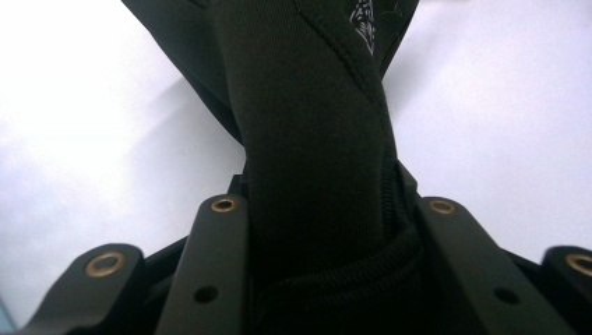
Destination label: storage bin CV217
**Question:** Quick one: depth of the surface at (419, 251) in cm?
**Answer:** 7.3

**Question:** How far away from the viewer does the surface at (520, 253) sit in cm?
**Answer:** 13.4

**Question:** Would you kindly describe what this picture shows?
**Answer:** A piece of dark fabric, possibly a garment, is between the black fingers of a gripper above a plain, pale surface.

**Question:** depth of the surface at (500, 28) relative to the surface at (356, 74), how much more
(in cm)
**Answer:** 9.1

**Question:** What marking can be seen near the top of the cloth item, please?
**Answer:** A small white printed pattern

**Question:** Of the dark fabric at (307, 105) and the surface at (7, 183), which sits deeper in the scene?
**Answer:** surface at (7, 183)

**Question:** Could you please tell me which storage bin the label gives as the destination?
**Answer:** The label gives storage bin CV217 as the destination.

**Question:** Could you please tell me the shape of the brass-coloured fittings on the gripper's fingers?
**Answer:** The brass-coloured fittings are round, like small rings.

